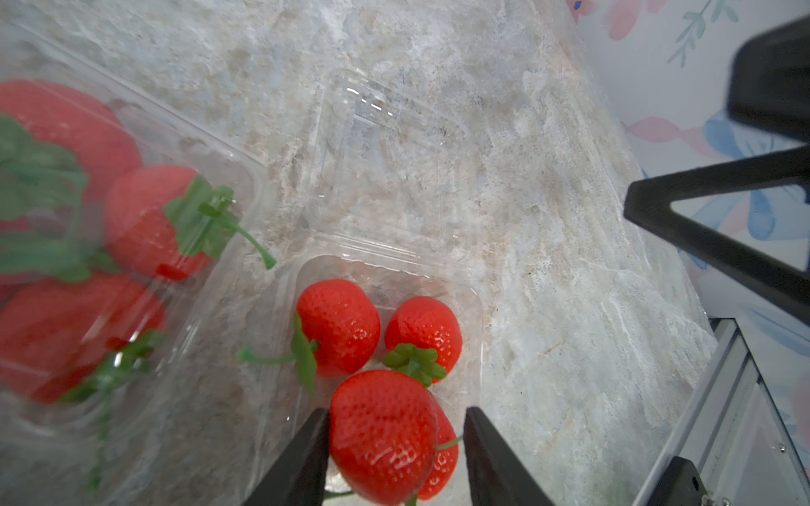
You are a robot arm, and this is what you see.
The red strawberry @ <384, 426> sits 1 cm from the gripper's fingertips.
